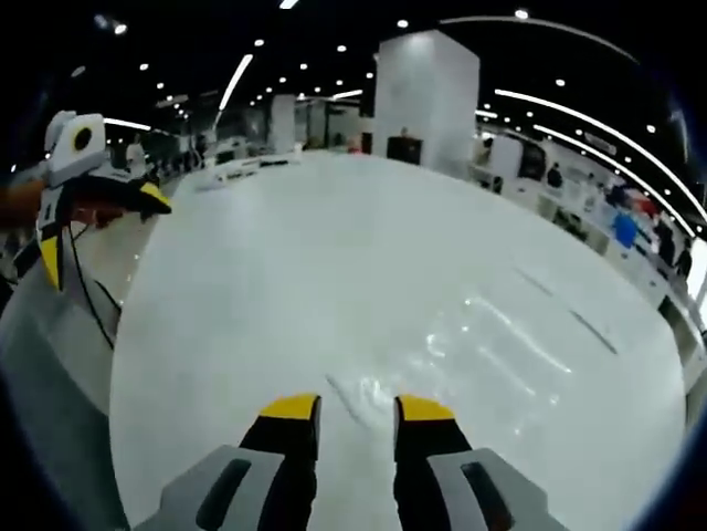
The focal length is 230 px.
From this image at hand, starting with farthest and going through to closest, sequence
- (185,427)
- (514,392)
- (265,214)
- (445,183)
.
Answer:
1. (445,183)
2. (265,214)
3. (514,392)
4. (185,427)

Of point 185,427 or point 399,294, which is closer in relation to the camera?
point 185,427

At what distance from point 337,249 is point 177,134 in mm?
4926

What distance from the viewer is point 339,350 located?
0.633 ft

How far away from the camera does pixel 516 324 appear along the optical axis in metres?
0.218

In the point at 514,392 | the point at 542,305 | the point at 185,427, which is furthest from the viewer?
the point at 542,305

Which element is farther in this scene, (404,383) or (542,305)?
(542,305)

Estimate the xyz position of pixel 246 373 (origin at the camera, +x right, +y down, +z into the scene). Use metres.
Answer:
(-0.089, 0.078, 0.167)

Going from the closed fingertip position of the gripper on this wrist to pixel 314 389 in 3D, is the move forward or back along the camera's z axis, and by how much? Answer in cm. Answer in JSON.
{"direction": "forward", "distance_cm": 3.6}

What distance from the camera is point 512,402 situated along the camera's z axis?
14.8 cm

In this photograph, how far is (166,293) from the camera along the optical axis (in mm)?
227

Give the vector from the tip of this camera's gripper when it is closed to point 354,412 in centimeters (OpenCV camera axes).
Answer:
(-1.2, 4.2, 2.3)

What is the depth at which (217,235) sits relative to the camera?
339 mm

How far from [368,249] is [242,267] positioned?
0.554 ft

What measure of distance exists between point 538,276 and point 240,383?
1.388 ft

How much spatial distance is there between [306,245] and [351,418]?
0.235 meters

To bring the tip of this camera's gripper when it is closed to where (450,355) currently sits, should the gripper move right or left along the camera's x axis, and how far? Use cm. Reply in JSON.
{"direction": "right", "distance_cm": 7.5}

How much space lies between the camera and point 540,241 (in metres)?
0.397

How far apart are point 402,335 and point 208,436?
0.618ft

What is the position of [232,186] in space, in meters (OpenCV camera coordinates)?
(-0.344, -0.261, 0.560)

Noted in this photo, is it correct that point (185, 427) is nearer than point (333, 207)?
Yes

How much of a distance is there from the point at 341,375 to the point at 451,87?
2.524 meters

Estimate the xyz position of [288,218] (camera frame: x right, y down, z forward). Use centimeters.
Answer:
(-11.3, -10.4, 38.4)

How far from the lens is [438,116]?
5.556 feet

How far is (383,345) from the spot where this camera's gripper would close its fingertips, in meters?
0.072

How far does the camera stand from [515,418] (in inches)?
5.34

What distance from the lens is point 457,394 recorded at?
0.527ft
